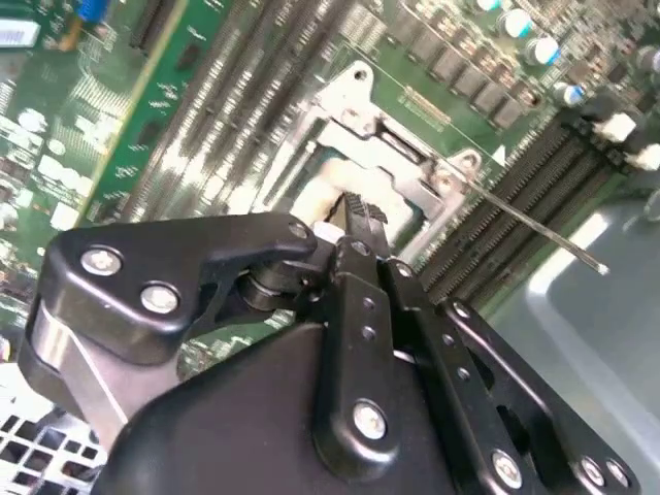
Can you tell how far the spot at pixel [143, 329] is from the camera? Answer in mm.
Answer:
approx. 63 mm
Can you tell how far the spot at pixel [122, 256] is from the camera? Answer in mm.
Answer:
approx. 72 mm
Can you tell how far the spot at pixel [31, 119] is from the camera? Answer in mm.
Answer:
approx. 152 mm
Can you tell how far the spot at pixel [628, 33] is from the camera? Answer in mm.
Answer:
approx. 148 mm
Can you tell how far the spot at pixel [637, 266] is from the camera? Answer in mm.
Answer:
approx. 155 mm
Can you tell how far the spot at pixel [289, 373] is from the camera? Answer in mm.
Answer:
approx. 72 mm
